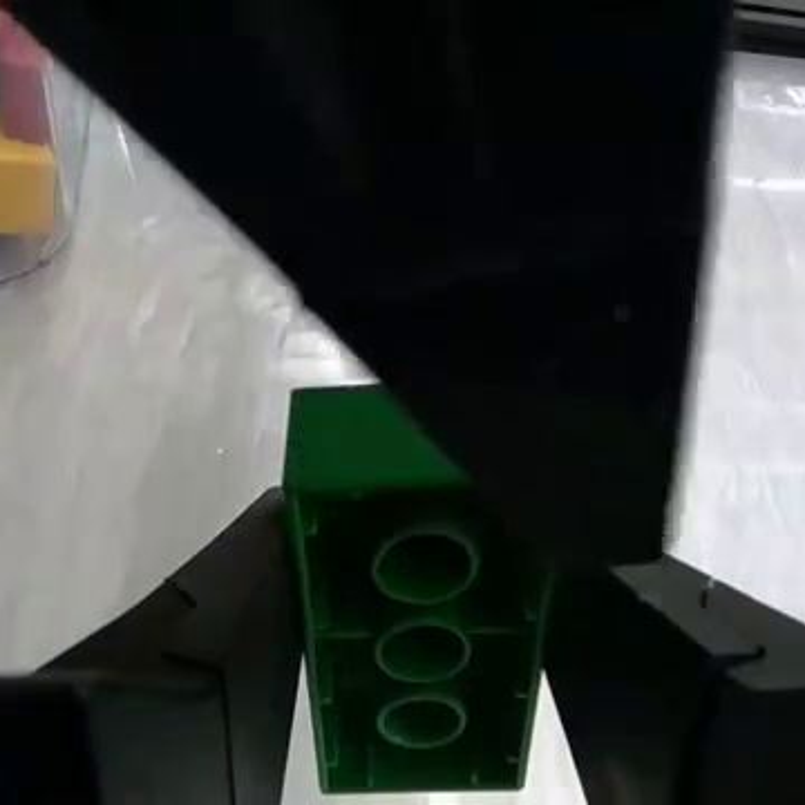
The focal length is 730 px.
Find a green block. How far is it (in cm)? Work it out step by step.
Location: (421, 589)
Opposite edges: (302, 593), (550, 583)
Apparent span = √((550 - 302)² + (593 - 583)²) = 248 px
Real span ≈ 3.1 cm
Depth = focal length · real span / apparent span = 730 · 3.1 / 248 = 9.1 cm
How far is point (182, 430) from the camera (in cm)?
24.1
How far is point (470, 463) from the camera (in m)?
0.063
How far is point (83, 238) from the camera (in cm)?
26.8
